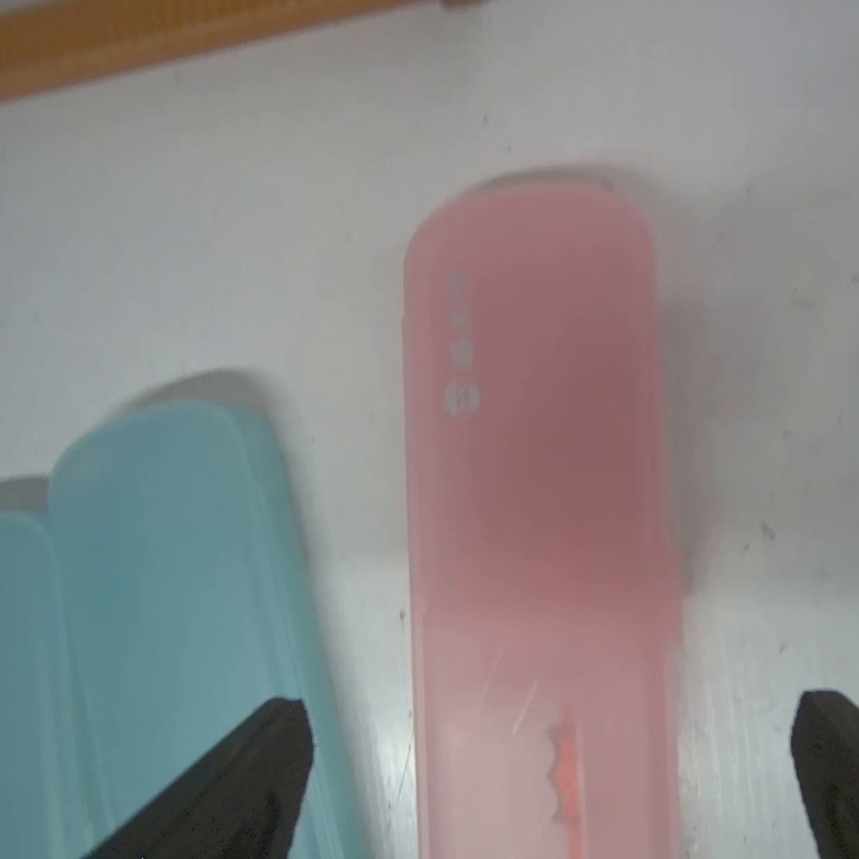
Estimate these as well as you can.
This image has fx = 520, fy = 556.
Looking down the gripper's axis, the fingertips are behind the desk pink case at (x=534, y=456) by 7.0cm.
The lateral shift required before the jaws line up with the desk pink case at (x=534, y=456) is 0.6cm right.
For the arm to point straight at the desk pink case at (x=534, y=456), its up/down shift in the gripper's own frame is 0.8cm up.
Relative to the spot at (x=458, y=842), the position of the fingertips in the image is higher.
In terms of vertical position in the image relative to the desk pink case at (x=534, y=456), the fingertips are further down.
